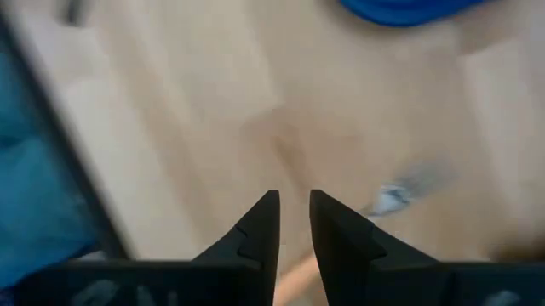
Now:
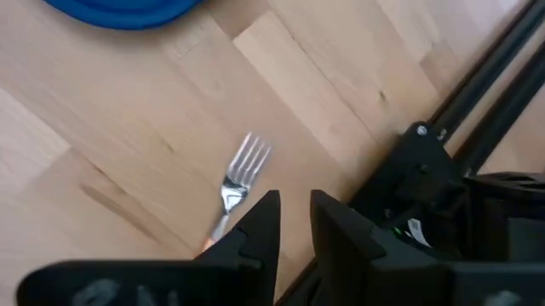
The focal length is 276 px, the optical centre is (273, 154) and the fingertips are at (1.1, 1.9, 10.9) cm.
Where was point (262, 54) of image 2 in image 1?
[485, 80]
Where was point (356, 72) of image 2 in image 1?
out of view
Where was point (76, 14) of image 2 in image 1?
[350, 5]
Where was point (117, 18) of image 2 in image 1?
[375, 11]
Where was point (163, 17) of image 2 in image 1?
[406, 20]
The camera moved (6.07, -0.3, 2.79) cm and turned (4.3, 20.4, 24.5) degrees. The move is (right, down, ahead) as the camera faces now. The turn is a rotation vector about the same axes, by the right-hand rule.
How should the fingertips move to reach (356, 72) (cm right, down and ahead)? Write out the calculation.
Same point in image 1: out of view, so can't triangulate
Depth by eye ~ 27.4 cm
Right of the camera = (x - centre x) * depth / focal length = (356 - 273) * 27.4 / 276 = 8.2 cm
Down from the camera = (y - centre y) * depth / focal length = (72 - 154) * 27.4 / 276 = -8.1 cm
Offset = (right, down, depth) - fingertips = (8.2, -8.1, 27.4) - (1.1, 1.9, 10.9) = (7.1, -10.0, 16.5) cm
If I closed now, would that point be between the fingertips? no
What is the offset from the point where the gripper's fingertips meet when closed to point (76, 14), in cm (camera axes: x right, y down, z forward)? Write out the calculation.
Same point in image 1: (350, 5)
Lens distortion: small
With the camera's turn undone = (350, 5) rotated by (-4.3, -20.4, -24.5) degrees = (190, 33)
Disparity in x = 190 - 76 = 114 px
Pixels from centre = 190 - 273 = -83 px
Depth = (focal length * move right - pixels from centre * move ahead) / disparity = (276 * 6.07 - (-83) * 2.79) / 114 = (1675.32 - (-231.57)) / 114 = 1906.89 / 114 = 16.7 cm
Right of the camera ~ -12.1 cm
Down from the camera ~ -8.6 cm
Offset = (right, down, depth) - fingertips = (-12.1, -8.6, 16.7) - (1.1, 1.9, 10.9) = (-13.2, -10.5, 5.8) cm
If I closed now, would that point be between the fingertips? no
